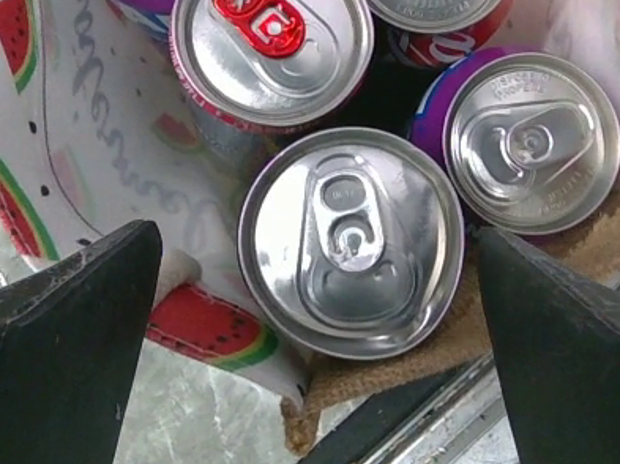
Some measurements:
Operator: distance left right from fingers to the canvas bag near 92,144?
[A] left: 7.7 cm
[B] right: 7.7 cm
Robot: [A]
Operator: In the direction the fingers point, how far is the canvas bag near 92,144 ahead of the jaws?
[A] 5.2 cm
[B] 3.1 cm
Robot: [A]
